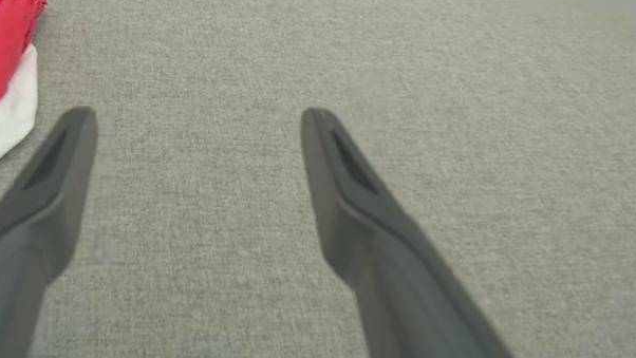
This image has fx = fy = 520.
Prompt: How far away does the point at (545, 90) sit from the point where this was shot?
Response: Roughly 316 mm from the viewpoint.

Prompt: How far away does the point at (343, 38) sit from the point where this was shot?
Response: Roughly 294 mm from the viewpoint.

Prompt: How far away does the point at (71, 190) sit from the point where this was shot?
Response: Roughly 79 mm from the viewpoint.

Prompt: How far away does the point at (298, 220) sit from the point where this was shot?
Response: Roughly 203 mm from the viewpoint.

